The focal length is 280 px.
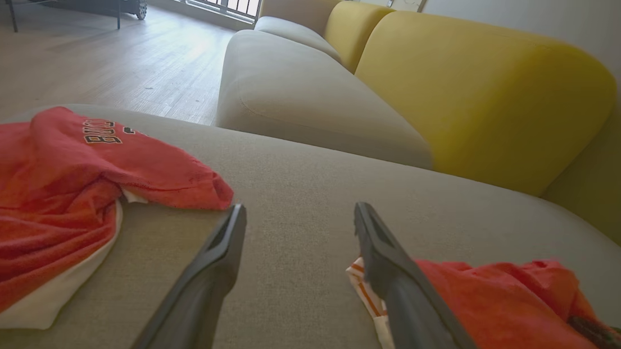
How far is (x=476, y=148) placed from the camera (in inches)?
28.22

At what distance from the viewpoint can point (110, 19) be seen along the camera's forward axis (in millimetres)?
1883

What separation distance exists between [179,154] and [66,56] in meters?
1.51

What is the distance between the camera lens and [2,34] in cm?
116.5

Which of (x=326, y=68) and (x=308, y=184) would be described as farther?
(x=326, y=68)

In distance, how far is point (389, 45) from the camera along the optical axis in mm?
1241

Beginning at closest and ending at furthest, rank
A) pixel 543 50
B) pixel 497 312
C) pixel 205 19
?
pixel 497 312 → pixel 543 50 → pixel 205 19

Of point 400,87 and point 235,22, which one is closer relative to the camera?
point 400,87

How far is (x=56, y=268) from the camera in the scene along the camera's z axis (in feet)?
0.47

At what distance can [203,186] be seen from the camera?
0.23 meters

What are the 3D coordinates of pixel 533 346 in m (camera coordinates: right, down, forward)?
(0.142, 0.110, 0.177)

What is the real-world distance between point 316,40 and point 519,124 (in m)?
1.44

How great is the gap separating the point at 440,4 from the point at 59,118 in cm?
179.8

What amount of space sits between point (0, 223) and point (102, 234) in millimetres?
51

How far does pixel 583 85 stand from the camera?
2.042 feet

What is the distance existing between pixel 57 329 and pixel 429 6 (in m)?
1.97

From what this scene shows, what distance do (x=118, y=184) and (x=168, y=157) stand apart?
0.04m

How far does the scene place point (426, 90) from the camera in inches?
35.92

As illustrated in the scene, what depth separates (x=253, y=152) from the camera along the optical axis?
0.35 m

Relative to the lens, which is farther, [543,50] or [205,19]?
[205,19]

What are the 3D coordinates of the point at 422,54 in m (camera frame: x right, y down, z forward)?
(0.399, -0.431, 0.994)

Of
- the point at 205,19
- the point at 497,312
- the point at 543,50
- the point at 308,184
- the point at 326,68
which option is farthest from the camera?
the point at 205,19

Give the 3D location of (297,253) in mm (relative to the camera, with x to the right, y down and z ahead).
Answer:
(-11, 65, 228)
